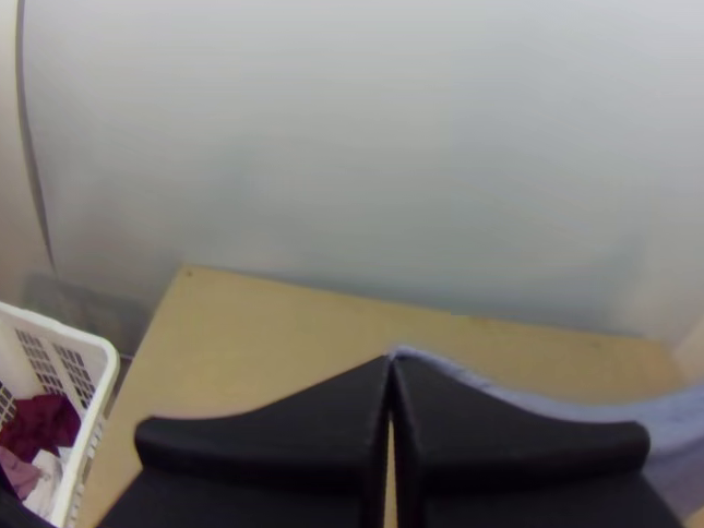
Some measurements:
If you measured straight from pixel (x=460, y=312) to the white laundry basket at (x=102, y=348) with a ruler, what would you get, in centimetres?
~69cm
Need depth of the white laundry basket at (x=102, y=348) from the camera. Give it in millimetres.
Looks like 501mm.
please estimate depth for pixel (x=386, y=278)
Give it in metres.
0.71m, roughly.
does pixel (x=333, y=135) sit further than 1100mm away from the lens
no
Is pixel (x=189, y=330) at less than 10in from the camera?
no
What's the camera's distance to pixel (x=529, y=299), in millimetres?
Roughly 743mm from the viewpoint.
